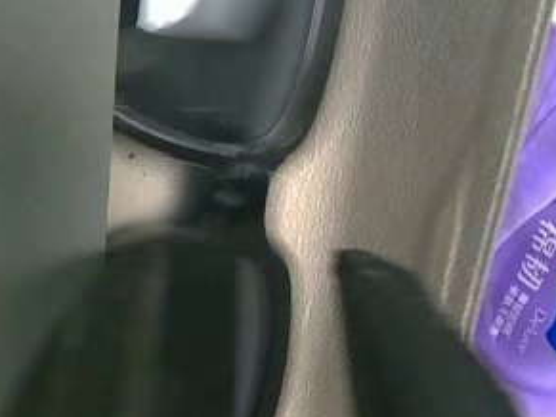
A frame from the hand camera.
point [56, 108] z distance from camera (cm)	11.4
point [104, 307] range from camera (cm)	10.7
point [117, 90] z-depth (cm)	12.6
